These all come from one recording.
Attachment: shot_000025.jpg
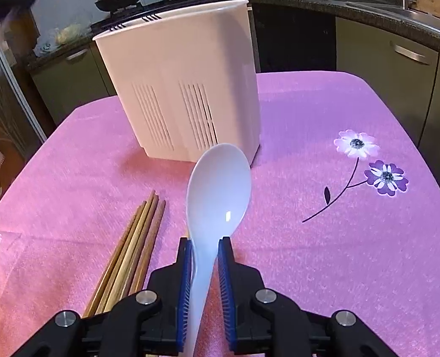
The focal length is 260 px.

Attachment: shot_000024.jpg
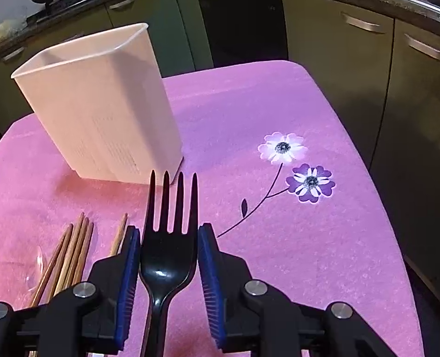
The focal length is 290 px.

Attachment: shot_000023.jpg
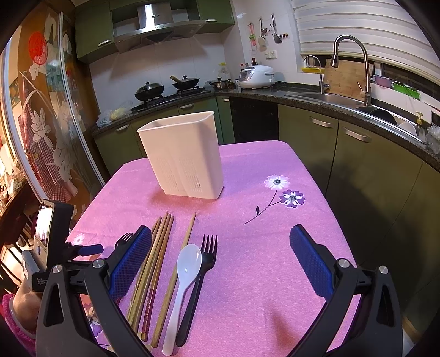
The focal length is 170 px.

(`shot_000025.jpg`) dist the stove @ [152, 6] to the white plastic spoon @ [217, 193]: 69.8 in
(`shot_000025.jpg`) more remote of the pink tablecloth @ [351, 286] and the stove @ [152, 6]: The stove
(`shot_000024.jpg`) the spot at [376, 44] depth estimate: 22.7 in
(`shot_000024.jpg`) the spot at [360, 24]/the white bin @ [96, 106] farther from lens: The spot at [360, 24]
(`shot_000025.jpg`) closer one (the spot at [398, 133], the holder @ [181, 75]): The holder @ [181, 75]
